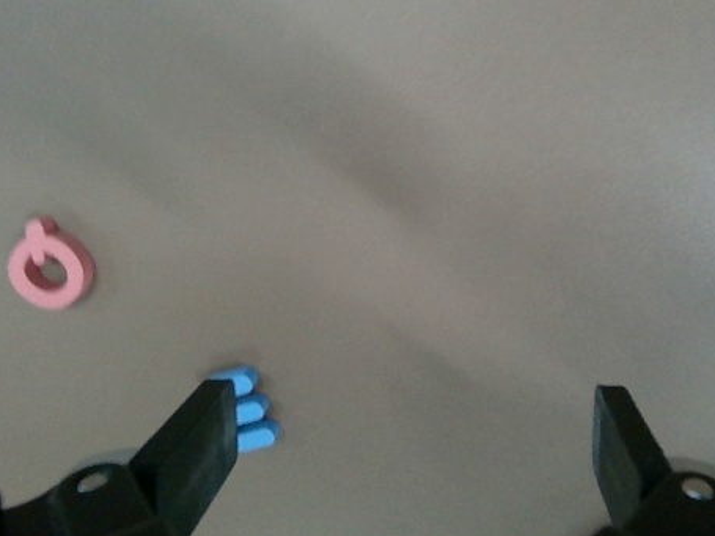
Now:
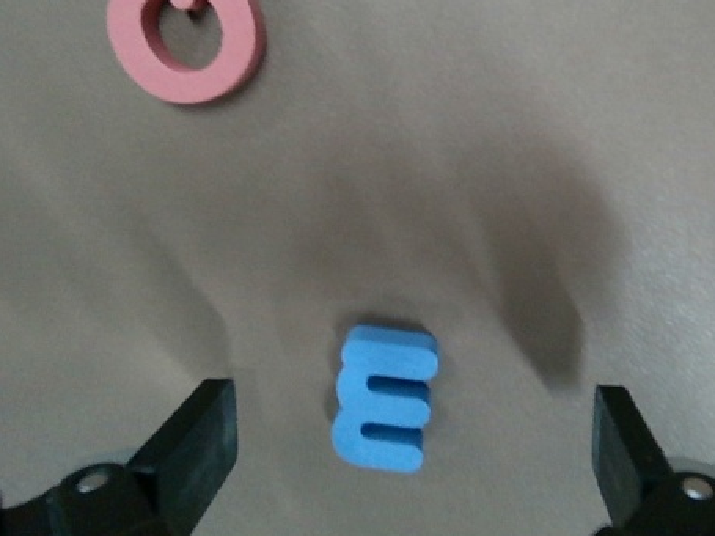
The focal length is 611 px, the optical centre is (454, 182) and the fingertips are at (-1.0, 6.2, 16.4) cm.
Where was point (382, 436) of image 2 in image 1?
[245, 430]
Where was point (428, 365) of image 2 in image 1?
[245, 384]
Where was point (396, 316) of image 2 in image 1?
[226, 362]
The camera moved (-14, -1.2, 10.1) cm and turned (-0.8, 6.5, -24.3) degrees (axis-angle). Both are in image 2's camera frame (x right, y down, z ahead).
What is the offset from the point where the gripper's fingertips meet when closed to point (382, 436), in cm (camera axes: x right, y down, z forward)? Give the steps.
Same point in image 1: (245, 430)
Lens distortion: small
Without the rotation = (245, 430) rotated by (0.8, -6.5, 24.3) degrees = (79, 306)
Parallax in x = 79 - 382 = -303 px
Pixels from centre = 79 - 454 = -375 px
Depth = (focal length * move right - pixels from centre * move ahead) / parallax = (611 * (-14) - (-375) * 10.1) / (-303) = (-8554 - (-3787.5)) / (-303) = -4766.5 / (-303) = 15.7 cm
Right of the camera = (x - centre x) * depth / focal length = (382 - 454) * 15.7 / 611 = -1.9 cm
Down from the camera = (y - centre y) * depth / focal length = (436 - 182) * 15.7 / 611 = 6.5 cm
Offset = (right, down, depth) - fingertips = (-1.9, 6.5, 15.7) - (-1.0, 6.2, 16.4) = (-0.9, 0.3, -0.7) cm
Between the fingers? yes
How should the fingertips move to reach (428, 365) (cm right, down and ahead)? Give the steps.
Same point in image 1: (245, 384)
Lens distortion: small
Without the rotation = (245, 384) rotated by (0.8, -6.5, 24.3) degrees = (99, 262)
Parallax in x = 99 - 428 = -329 px
Pixels from centre = 99 - 454 = -355 px
Depth = (focal length * move right - pixels from centre * move ahead) / parallax = (611 * (-14) - (-355) * 10.1) / (-329) = (-8554 - (-3585.5)) / (-329) = -4968.5 / (-329) = 15.1 cm
Right of the camera = (x - centre x) * depth / focal length = (428 - 454) * 15.1 / 611 = -0.6 cm
Down from the camera = (y - centre y) * depth / focal length = (365 - 182) * 15.1 / 611 = 4.5 cm
Offset = (right, down, depth) - fingertips = (-0.6, 4.5, 15.1) - (-1.0, 6.2, 16.4) = (0.4, -1.7, -1.3) cm
Between the fingers? maybe
